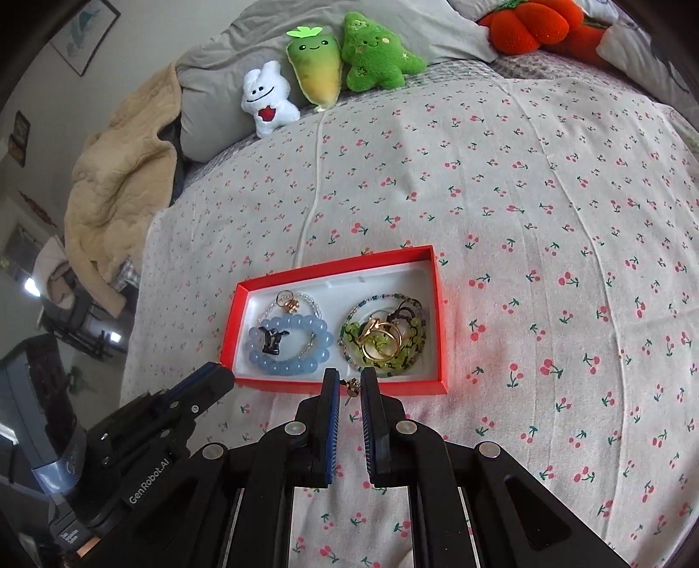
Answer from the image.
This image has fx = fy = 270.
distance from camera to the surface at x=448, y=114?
265 millimeters.
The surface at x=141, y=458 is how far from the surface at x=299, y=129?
474 millimeters.
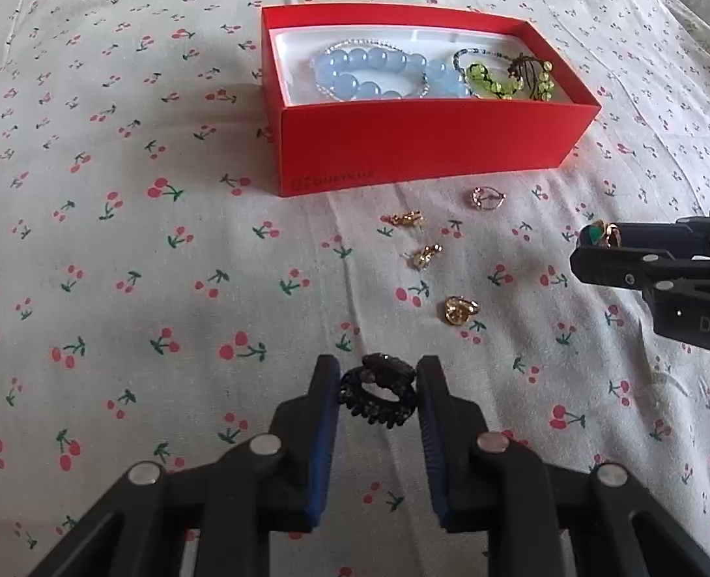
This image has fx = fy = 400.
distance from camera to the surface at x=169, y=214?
171 millimeters.
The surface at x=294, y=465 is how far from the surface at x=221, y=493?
17 millimeters.
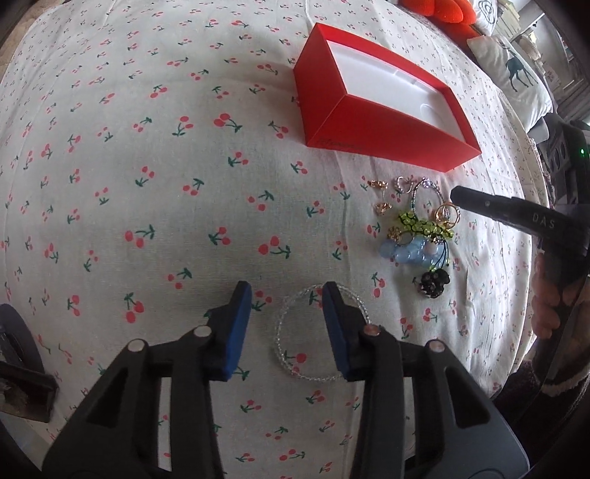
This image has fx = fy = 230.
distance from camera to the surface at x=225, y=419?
97 millimeters.
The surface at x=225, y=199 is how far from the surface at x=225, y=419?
133 millimeters.
